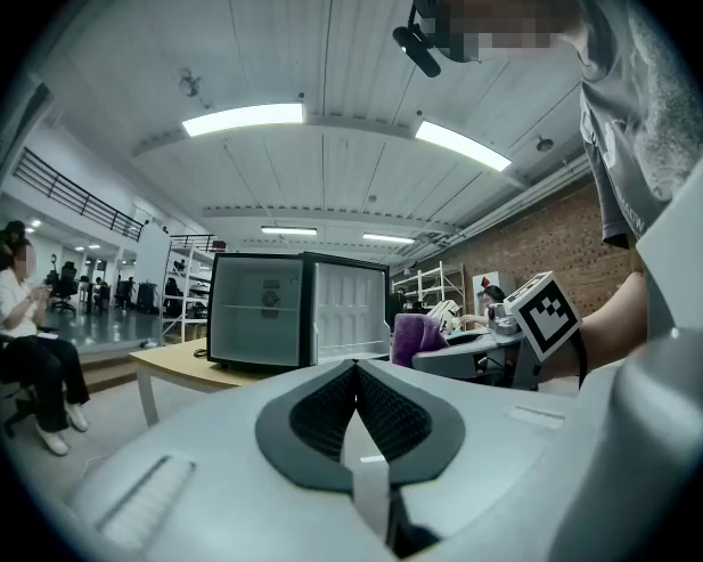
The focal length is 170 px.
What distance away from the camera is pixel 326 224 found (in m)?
3.442

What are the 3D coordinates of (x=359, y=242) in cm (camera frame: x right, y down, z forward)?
(19.5, -96.0, 416.9)

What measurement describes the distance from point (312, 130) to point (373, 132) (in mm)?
594

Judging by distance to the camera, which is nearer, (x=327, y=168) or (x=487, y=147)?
(x=487, y=147)

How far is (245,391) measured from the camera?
6.6 cm

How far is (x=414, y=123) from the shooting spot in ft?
4.349

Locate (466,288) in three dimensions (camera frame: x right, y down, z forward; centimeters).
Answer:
(252.1, 18.4, 334.9)

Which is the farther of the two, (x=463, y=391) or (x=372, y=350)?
(x=372, y=350)

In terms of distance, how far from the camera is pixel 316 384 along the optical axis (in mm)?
77

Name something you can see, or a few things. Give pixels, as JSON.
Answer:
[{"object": "small black fridge", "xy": [296, 309]}]

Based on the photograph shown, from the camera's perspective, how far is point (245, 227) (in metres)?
3.484

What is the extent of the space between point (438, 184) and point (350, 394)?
2941 mm

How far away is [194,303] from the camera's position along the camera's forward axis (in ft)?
8.863

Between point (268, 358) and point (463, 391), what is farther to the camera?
point (268, 358)

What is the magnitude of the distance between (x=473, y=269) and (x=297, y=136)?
3.852 meters

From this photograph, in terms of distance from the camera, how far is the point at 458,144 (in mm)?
1186

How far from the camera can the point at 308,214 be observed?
3.154 metres

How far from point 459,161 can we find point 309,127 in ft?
6.088
